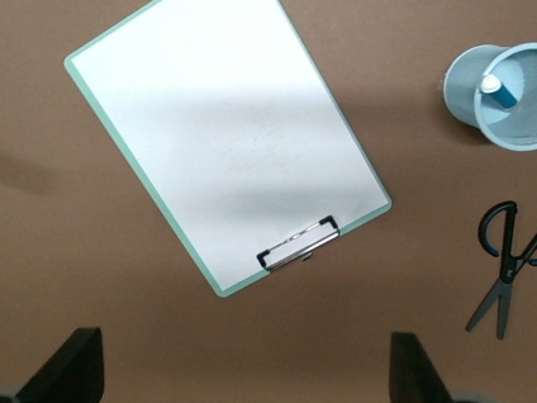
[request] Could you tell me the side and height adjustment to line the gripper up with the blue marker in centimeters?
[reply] Move the gripper 17.8 centimeters right and 9.6 centimeters up.
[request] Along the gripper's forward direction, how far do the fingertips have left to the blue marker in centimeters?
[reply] 23.2 centimeters ahead.
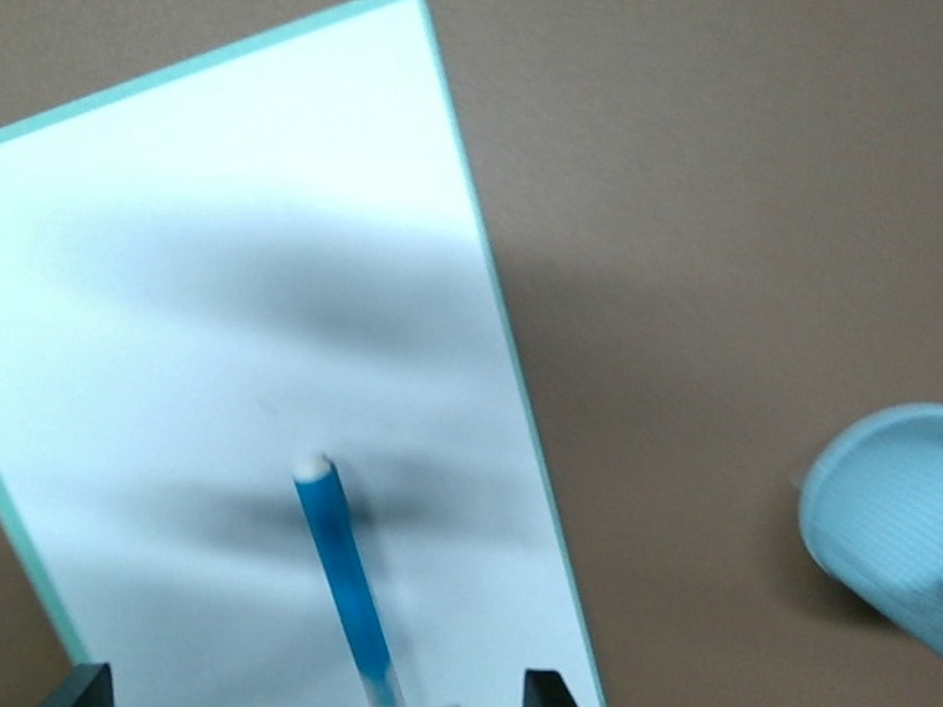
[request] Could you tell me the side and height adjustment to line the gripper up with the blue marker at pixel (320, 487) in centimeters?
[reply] Move the gripper 0.8 centimeters left and 2.5 centimeters up.
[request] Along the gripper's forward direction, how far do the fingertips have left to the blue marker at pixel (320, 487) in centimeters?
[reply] 11.6 centimeters ahead.
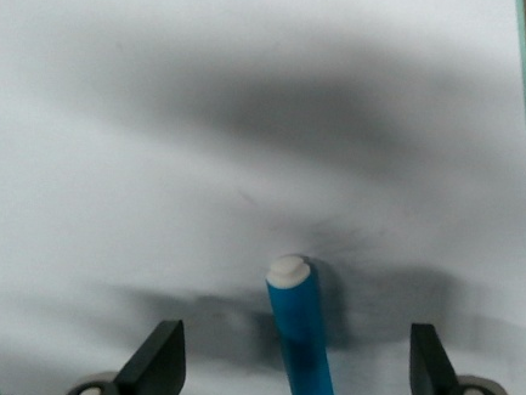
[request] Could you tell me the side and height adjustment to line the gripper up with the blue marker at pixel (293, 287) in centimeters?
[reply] Move the gripper 0.2 centimeters left and 2.1 centimeters up.
